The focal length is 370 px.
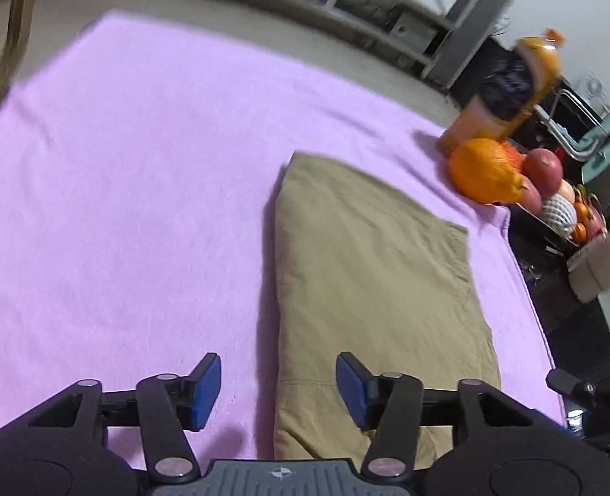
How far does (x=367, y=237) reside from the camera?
28.7cm

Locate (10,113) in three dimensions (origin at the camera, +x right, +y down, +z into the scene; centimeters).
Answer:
(-26.3, -12.9, 23.3)

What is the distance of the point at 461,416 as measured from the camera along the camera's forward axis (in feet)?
0.25

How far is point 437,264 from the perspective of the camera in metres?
0.32

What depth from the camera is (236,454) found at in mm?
170

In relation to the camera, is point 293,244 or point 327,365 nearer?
point 327,365

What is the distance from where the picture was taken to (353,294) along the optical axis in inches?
9.68

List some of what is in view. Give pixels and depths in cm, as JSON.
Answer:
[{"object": "khaki garment", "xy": [374, 281], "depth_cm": 26.2}, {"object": "orange juice bottle", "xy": [506, 90], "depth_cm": 43.0}, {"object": "purple towel", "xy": [110, 203], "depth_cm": 23.1}]

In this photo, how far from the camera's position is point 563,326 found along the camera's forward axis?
0.42 metres

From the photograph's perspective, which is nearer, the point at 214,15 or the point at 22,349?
the point at 22,349

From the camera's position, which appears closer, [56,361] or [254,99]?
[56,361]

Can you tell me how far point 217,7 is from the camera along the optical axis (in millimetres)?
1710

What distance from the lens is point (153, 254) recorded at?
0.22 meters

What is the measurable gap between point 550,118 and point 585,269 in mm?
2016

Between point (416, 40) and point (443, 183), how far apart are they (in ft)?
7.12

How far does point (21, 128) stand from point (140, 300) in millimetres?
203

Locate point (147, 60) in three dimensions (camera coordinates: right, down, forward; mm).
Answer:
(-183, -227, 363)

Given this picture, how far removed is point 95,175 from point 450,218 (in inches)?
14.98
